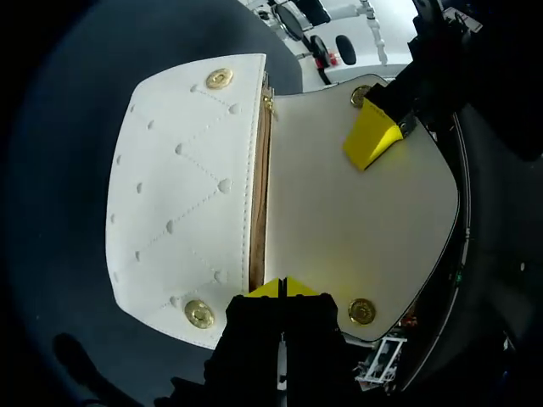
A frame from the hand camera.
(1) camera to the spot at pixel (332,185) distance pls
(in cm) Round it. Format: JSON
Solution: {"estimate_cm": 12}
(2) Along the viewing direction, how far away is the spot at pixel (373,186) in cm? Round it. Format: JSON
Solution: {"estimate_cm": 10}
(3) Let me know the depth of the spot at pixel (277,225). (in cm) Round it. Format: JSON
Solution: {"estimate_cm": 13}
